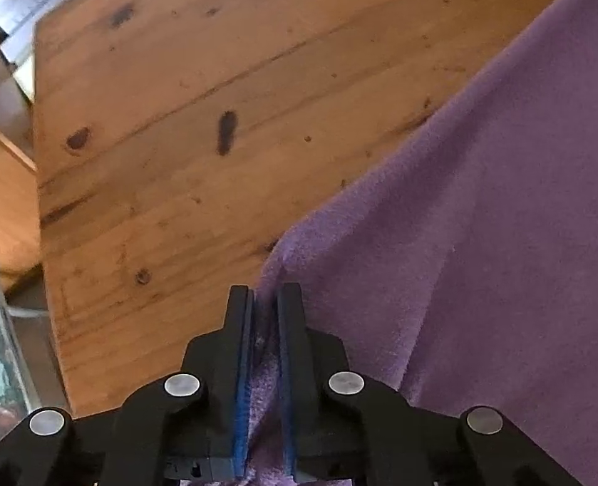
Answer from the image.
Input: Quick sanity check: the surface at 545,161 more than 7 cm out from the camera? Answer in JSON.
Output: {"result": true}
Input: How far away does the surface at 117,127 sit from the point where this was shot? Give it in centimeters. Answer in JSON.
Output: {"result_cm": 19.9}
Input: Is the surface at 268,458 at less than 5 cm from the camera? Answer in JSON.
Output: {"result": false}
Input: Between the surface at 385,197 and the surface at 81,435, what's closest to the camera? Answer in JSON.
Output: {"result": "surface at 81,435"}
Input: What distance separates the surface at 268,458 from the surface at 81,435? Give it in centimeters. Answer in JSON.
Output: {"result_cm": 5.1}
Input: From the camera, how far is the surface at 50,258? Give it in centimeters. Answer in JSON.
Output: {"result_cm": 17.5}
